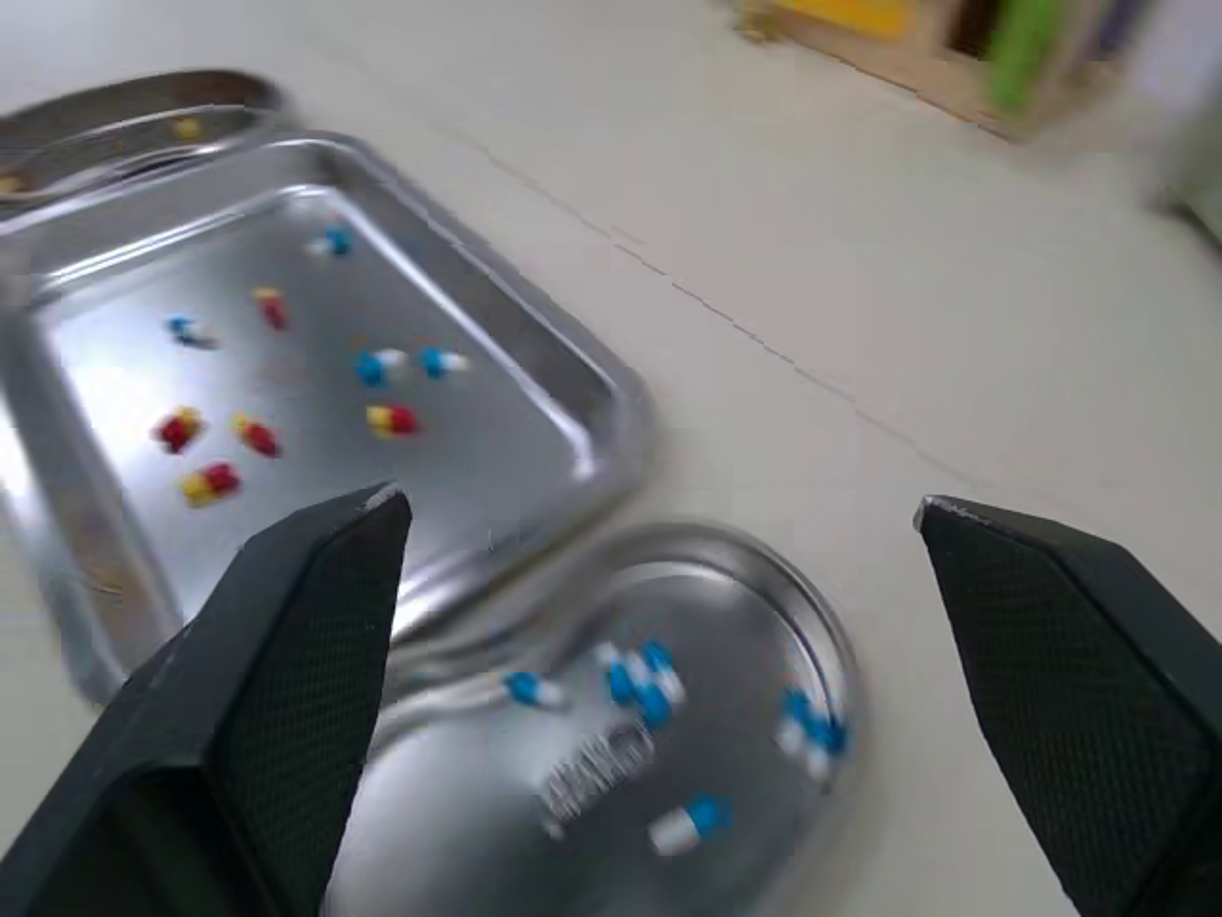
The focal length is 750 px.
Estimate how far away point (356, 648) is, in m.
0.079
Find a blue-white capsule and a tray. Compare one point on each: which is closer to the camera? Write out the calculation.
Blue-white capsule: at (527, 688), depth ≈ 23.3 cm
Tray: at (531, 438), depth ≈ 30.2 cm
Comparison: 23.3 < 30.2
Closer to the camera: blue-white capsule
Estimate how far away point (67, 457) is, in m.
0.289
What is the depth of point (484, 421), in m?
0.309
